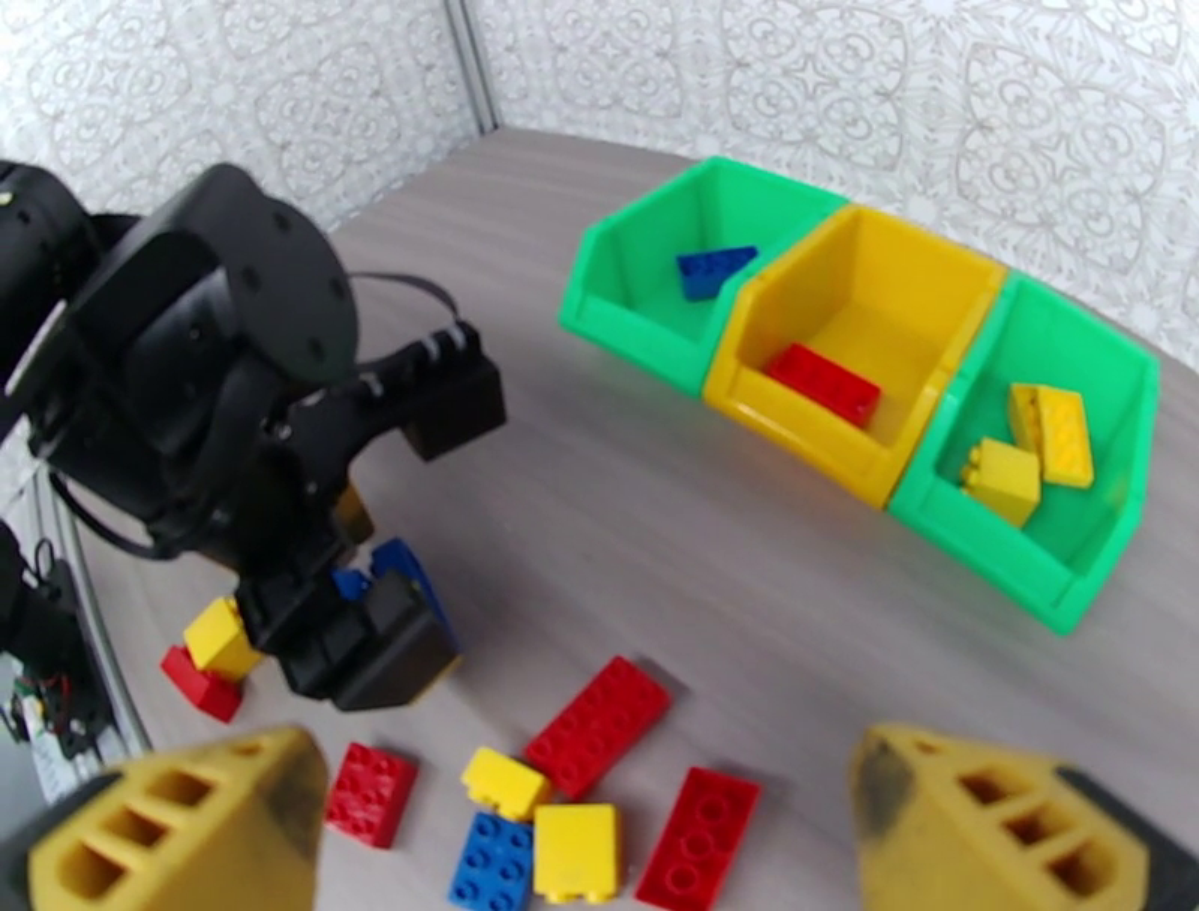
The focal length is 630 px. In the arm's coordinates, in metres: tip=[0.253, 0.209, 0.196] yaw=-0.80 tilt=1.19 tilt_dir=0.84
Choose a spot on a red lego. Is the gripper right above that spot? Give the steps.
Red lego: at (618, 706)
Where the gripper would land: (673, 846)
Gap right in the picture ≈ -0.021 m
Gap up in the picture ≈ 0.065 m
Picture right, in the arm's axes = (cos(yaw), sin(yaw)) = (cos(-0.80), sin(-0.80)) = (0.697, -0.717)
Picture up, in the arm's axes = (-sin(yaw), cos(yaw)) = (0.717, 0.697)
Move = gap right × picture right + gap up × picture up = -0.021 × (0.697, -0.717) + 0.065 × (0.717, 0.697) = (0.032, 0.060) m
Goal = tip + move = (0.253, 0.209) + (0.032, 0.060) = (0.285, 0.269) m
Distance to move = √(0.032² + 0.060²) = 0.068 m
Lined up (within 0.02 m)? 0.068 ≥ 0.02, so no
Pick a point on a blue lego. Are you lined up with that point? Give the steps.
Blue lego: at (493, 880)
Where the gripper would land: (673, 846)
Gap right in the picture ≈ -0.075 m
Gap up in the picture ≈ -0.016 m
Picture right, in the arm's axes = (cos(yaw), sin(yaw)) = (cos(-0.80), sin(-0.80)) = (0.697, -0.717)
Picture up, in the arm's axes = (-sin(yaw), cos(yaw)) = (0.717, 0.697)
Move = gap right × picture right + gap up × picture up = -0.075 × (0.697, -0.717) + (-0.016) × (0.717, 0.697) = (-0.064, 0.043) m
Goal = tip + move = (0.253, 0.209) + (-0.064, 0.043) = (0.189, 0.252) m
Distance to move = √((-0.064)² + 0.043²) = 0.077 m
Lined up (within 0.02 m)? 0.077 ≥ 0.02, so no
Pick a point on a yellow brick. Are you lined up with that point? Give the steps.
Yellow brick: at (576, 839)
Where the gripper would land: (673, 846)
Gap right in the picture ≈ -0.038 m
Gap up in the picture ≈ 0.003 m
Picture right, in the arm's axes = (cos(yaw), sin(yaw)) = (cos(-0.80), sin(-0.80)) = (0.697, -0.717)
Picture up, in the arm's axes = (-sin(yaw), cos(yaw)) = (0.717, 0.697)
Move = gap right × picture right + gap up × picture up = -0.038 × (0.697, -0.717) + 0.003 × (0.717, 0.697) = (-0.024, 0.029) m
Goal = tip + move = (0.253, 0.209) + (-0.024, 0.029) = (0.229, 0.238) m
Distance to move = √((-0.024)² + 0.029²) = 0.038 m
Lined up (within 0.02 m)? 0.038 ≥ 0.02, so no
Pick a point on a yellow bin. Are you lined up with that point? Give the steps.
Yellow bin: at (876, 292)
Where the gripper would land: (673, 846)
Gap right in the picture ≈ 0.172 m
Gap up in the picture ≈ 0.326 m
Picture right, in the arm's axes = (cos(yaw), sin(yaw)) = (cos(-0.80), sin(-0.80)) = (0.697, -0.717)
Picture up, in the arm's axes = (-sin(yaw), cos(yaw)) = (0.717, 0.697)
Move = gap right × picture right + gap up × picture up = 0.172 × (0.697, -0.717) + 0.326 × (0.717, 0.697) = (0.354, 0.104) m
Goal = tip + move = (0.253, 0.209) + (0.354, 0.104) = (0.607, 0.313) m
Distance to move = √(0.354² + 0.104²) = 0.369 m
Lined up (within 0.02 m)? 0.369 ≥ 0.02, so no
